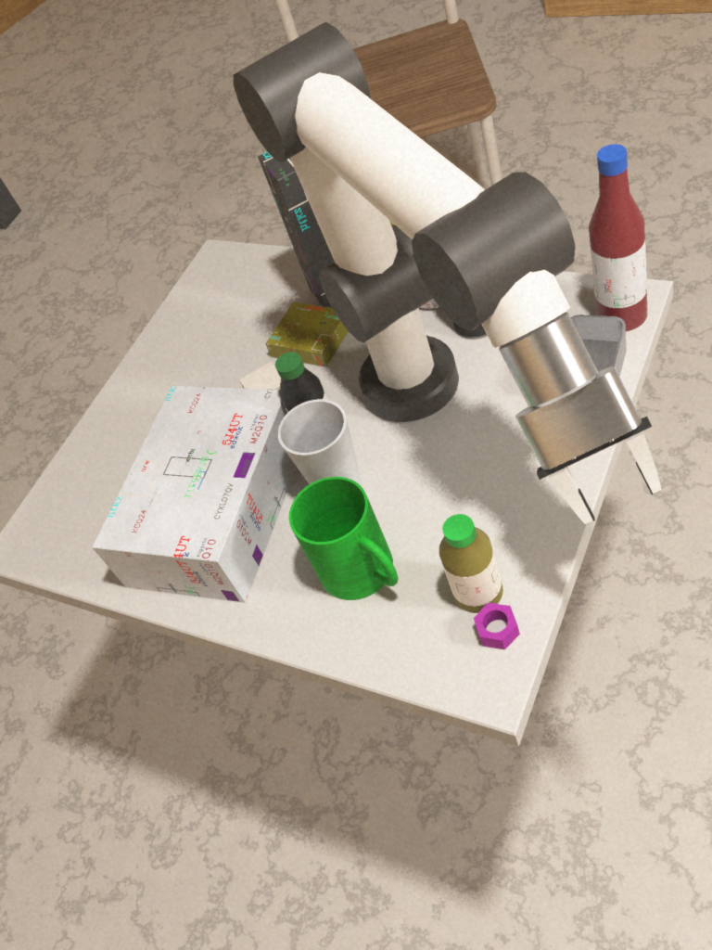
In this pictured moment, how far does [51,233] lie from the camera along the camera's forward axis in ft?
10.134

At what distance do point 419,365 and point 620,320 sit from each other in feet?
0.776

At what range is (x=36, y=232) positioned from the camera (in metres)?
3.115

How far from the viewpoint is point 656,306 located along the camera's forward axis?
3.837 ft

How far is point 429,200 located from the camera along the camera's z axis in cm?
79.1

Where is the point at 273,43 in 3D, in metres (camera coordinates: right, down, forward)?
(-0.294, -1.546, 3.468)

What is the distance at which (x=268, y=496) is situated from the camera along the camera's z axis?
109.8cm

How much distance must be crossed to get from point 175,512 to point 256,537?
3.66 inches

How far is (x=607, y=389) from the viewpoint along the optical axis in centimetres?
78.2

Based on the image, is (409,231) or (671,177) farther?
(671,177)

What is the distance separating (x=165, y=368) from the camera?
1335 mm

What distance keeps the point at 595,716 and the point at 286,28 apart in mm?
1702

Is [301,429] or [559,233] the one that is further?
[301,429]

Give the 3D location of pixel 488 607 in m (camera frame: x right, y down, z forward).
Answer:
(0.131, 0.131, 0.959)

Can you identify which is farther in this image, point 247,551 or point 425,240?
point 247,551

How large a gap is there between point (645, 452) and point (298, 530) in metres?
0.365

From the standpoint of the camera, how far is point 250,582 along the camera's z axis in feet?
3.514

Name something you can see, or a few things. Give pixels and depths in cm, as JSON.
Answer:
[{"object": "box", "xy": [200, 494], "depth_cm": 105.9}, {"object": "mug", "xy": [349, 554], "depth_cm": 96.4}]
